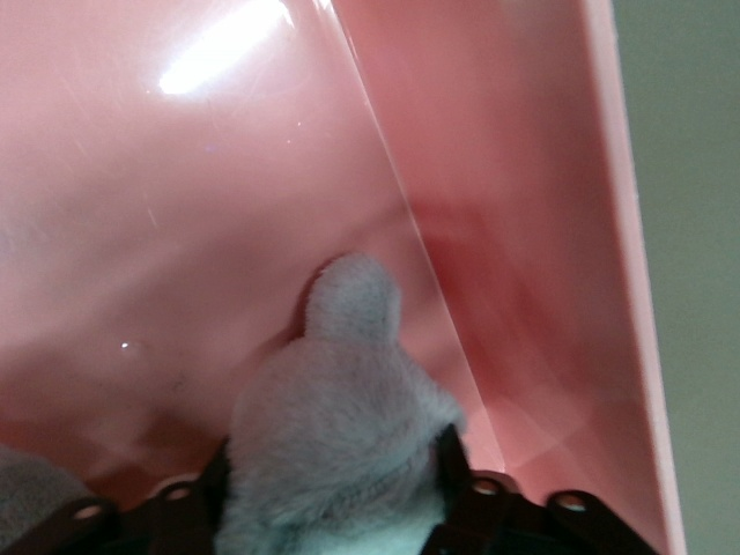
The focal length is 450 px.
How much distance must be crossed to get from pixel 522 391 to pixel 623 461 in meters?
0.04

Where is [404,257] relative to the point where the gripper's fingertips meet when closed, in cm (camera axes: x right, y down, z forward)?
(2.3, -6.8, 0.6)

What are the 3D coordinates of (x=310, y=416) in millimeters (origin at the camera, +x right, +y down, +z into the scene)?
(-18, 39, 126)

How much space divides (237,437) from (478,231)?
0.09 m

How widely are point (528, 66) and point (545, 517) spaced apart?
0.335ft

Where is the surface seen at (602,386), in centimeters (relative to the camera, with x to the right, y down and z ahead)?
(6.8, 3.2, 13.2)

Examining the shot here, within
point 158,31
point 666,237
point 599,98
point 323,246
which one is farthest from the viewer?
point 666,237

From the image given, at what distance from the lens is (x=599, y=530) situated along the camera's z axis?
0.309ft

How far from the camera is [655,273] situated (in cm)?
20.4

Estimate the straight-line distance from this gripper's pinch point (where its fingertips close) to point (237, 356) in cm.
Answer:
5.0

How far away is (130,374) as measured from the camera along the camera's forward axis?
0.16 meters

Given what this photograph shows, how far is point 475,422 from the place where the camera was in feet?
0.68

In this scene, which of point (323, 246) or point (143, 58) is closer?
point (143, 58)

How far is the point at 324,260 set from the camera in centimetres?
16.3

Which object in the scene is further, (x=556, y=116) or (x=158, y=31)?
(x=158, y=31)

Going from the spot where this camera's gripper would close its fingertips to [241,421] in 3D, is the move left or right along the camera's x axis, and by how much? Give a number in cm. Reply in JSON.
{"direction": "left", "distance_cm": 2.9}

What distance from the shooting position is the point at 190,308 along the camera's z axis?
0.513 ft

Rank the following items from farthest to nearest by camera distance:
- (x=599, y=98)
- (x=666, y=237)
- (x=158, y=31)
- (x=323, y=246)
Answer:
(x=666, y=237), (x=323, y=246), (x=158, y=31), (x=599, y=98)

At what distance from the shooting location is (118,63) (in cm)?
12.7

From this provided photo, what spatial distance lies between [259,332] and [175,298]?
3.2 cm

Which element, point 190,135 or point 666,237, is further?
point 666,237

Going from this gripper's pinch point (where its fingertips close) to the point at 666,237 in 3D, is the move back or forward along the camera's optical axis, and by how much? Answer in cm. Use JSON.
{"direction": "forward", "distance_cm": 3.5}

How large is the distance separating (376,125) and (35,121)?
0.330 ft

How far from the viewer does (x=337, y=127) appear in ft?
0.48

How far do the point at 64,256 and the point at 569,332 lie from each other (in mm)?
157

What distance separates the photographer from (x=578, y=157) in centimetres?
9.9

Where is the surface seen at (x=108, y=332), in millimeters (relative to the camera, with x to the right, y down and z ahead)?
(-91, 18, 152)
